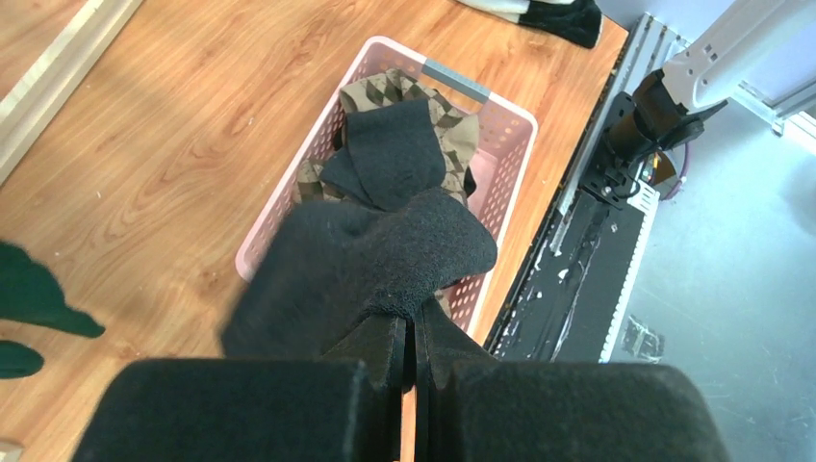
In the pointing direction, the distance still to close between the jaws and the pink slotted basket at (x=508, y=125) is 0.326 metres.
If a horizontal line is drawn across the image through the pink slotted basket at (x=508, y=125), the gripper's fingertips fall below it.
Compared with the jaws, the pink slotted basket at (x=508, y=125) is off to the right.
